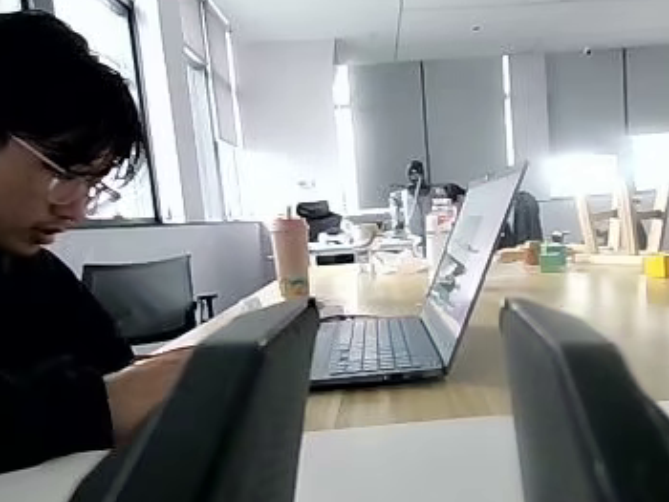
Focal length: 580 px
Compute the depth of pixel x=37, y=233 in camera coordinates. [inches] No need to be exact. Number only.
26
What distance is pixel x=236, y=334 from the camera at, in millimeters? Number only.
79
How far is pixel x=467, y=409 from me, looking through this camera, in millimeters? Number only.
476
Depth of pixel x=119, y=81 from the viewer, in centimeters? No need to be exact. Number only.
65
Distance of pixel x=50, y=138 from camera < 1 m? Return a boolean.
true
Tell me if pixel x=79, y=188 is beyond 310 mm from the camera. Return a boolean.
true
